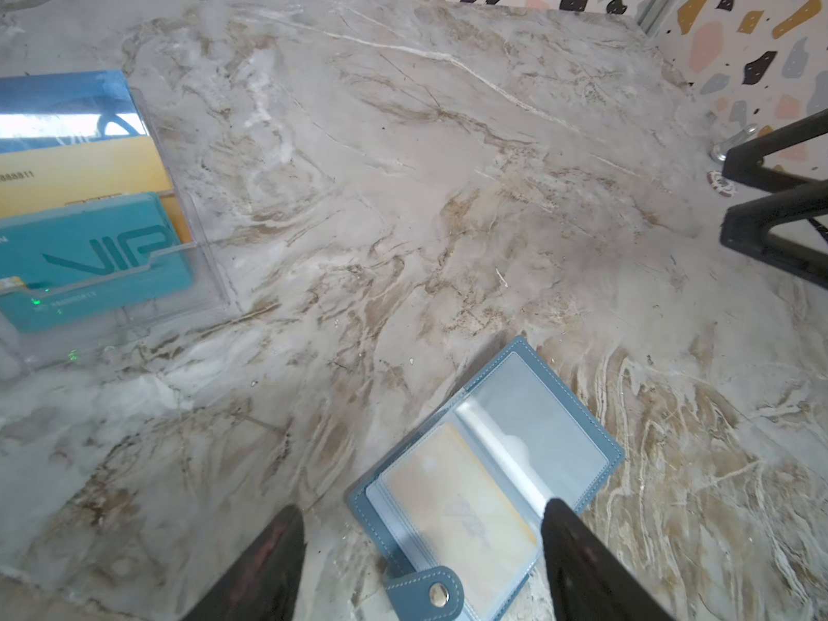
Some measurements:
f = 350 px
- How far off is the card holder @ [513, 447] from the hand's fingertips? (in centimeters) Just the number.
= 14.6
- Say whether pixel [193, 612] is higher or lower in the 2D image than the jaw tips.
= lower
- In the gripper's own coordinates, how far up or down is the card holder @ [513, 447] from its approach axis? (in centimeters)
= down: 8.2
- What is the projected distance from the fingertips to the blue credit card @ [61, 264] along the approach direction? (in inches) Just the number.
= 4.3
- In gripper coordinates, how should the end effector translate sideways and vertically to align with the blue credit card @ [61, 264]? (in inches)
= left: 7.2; up: 1.3
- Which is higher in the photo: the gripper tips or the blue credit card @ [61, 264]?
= the blue credit card @ [61, 264]
